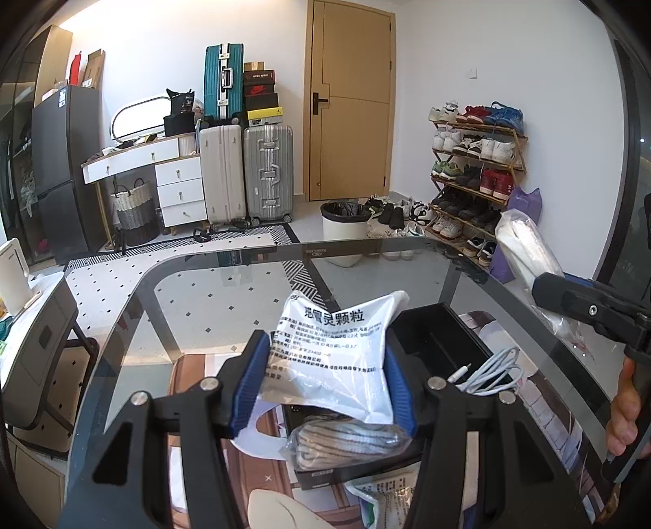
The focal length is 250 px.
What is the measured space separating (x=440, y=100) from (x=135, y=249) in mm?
2718

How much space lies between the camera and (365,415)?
0.088 metres

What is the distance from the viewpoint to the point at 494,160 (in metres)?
1.078

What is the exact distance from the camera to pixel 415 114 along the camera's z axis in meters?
1.904

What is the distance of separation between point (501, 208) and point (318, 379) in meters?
1.685

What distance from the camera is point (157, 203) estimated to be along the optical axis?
162.6cm

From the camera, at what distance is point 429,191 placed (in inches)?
80.58

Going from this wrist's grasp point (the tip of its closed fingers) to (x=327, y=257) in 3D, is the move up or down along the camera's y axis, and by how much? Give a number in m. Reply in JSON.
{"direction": "up", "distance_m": 0.061}

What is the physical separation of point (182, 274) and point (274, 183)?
142.4 centimetres

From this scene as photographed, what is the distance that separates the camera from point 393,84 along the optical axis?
1.983 meters

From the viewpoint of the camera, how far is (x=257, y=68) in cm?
141.1

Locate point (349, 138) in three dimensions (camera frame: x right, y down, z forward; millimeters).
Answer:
(246, -1296, 2195)

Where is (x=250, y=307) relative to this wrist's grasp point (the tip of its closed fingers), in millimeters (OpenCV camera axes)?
(-107, 18, 219)

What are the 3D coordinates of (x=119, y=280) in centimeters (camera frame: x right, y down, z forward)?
(-123.0, 6.2, 113.3)

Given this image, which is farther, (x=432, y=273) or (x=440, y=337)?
(x=432, y=273)

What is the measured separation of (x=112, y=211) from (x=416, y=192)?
9.033 ft

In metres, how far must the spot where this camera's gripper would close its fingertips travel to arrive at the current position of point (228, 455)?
0.154

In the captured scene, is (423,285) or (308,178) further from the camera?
(308,178)

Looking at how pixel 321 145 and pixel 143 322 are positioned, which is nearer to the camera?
pixel 143 322

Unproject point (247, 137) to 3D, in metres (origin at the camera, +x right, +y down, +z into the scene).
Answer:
(-0.526, -0.916, 1.487)

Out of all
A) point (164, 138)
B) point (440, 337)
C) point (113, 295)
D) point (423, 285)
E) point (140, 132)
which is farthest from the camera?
point (140, 132)

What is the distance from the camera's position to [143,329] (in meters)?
0.286

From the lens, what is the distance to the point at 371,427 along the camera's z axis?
0.349 feet

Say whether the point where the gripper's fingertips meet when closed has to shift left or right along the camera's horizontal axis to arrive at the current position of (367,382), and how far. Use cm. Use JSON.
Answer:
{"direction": "right", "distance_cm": 1.8}

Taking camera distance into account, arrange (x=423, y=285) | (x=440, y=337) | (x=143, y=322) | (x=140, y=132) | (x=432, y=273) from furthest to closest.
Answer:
(x=140, y=132) > (x=432, y=273) > (x=423, y=285) > (x=143, y=322) > (x=440, y=337)

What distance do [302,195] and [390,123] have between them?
121.7cm

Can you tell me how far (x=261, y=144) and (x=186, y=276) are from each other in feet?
4.708
